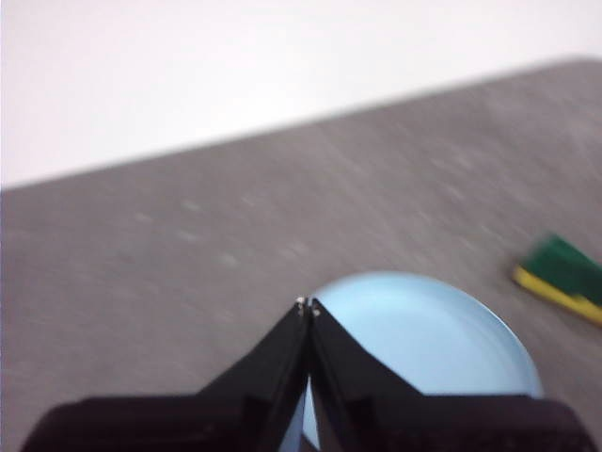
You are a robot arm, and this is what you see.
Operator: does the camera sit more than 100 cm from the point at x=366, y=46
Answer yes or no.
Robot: no
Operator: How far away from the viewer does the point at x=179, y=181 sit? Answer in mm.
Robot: roughly 670 mm
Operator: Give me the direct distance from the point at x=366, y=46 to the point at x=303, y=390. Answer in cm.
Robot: roughly 75.8 cm
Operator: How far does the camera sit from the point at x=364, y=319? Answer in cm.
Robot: roughly 41.3 cm
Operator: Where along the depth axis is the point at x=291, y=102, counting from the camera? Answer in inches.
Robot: roughly 30.3 in
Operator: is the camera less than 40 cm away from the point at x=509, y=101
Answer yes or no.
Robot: no
